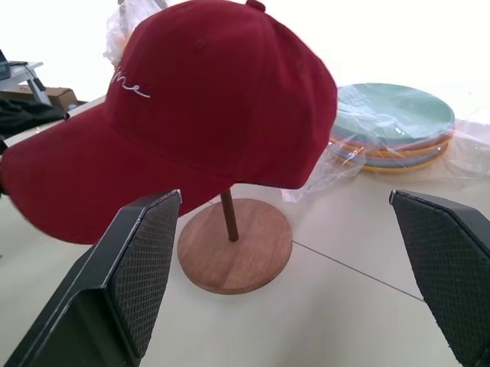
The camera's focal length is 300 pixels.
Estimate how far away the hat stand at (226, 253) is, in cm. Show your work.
Physical size ≈ 14.4 cm
Endpoints: (191, 281), (279, 211)
Size in pixels = sqrt((279 - 191)^2 + (281 - 211)^2) = 112 px
Depth = focal length * physical size / size in pixels = 300 * 14.4 / 112 = 38.6 cm
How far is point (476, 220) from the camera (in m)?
0.070
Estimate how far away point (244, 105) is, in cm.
18.0
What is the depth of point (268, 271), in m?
0.333
